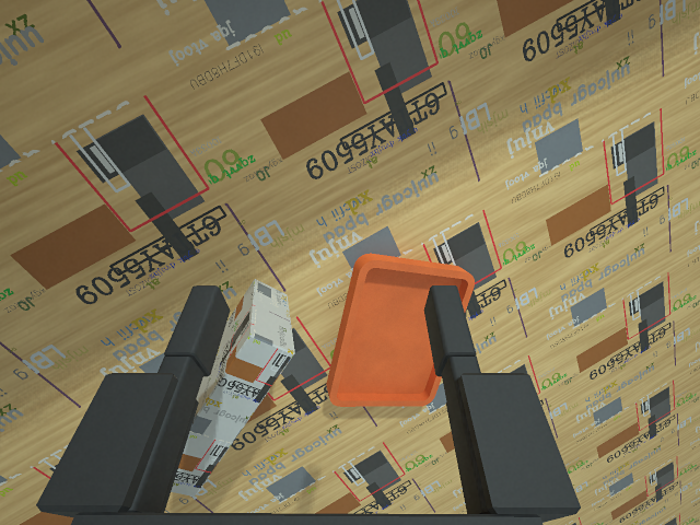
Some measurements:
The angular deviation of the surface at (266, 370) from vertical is 90°.
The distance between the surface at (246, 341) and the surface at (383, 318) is 12.2 centimeters.
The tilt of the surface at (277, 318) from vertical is 0°.
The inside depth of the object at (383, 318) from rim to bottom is 0.9 centimeters.
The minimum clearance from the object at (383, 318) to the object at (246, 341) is 4.4 centimeters.
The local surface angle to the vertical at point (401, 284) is 90°.
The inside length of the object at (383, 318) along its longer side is 11.5 centimeters.
